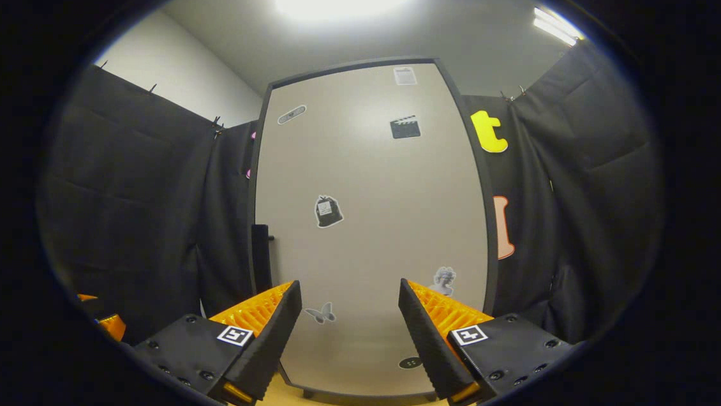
What's the depth to pixel <218, 140>? Report lengths in inches.
Answer: 34
What's the depth of pixel <210, 232> in this frame? Report lengths in inches.
Answer: 31
What's the depth of pixel <390, 131> in this frame? Report lengths in inches.
Answer: 11
Need depth of pixel <204, 239> from the camera. Report lengths in inches.
Answer: 31
How far off is pixel <362, 183> from pixel <225, 70>? Report lengths in inches.
Answer: 98
So which is further, pixel <225, 70> or pixel <362, 183>?
Answer: pixel <225, 70>
